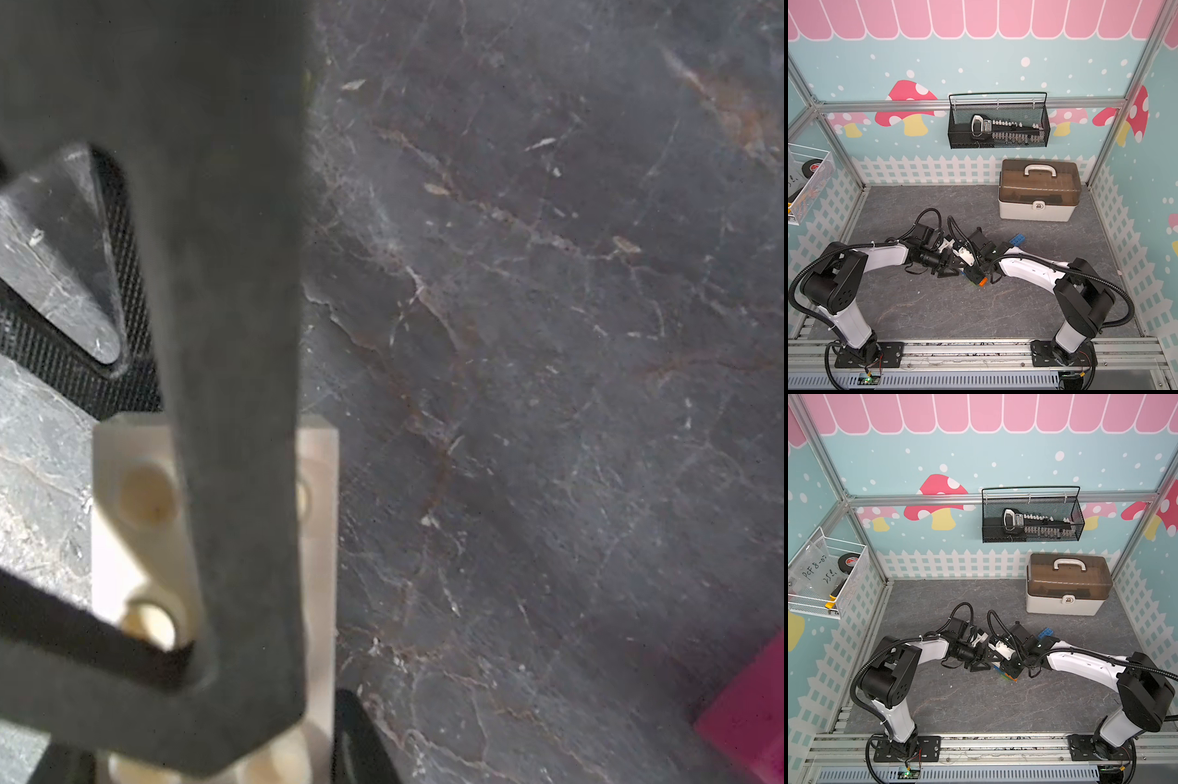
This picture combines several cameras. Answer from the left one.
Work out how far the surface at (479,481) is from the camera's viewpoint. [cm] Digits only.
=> 16.9
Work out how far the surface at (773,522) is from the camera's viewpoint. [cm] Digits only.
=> 18.4
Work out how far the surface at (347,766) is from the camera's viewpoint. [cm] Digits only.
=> 8.0
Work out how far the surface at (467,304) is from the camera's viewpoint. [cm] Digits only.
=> 17.1
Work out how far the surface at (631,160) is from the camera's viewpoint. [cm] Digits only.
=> 18.1
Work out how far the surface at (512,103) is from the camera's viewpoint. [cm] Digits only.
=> 17.5
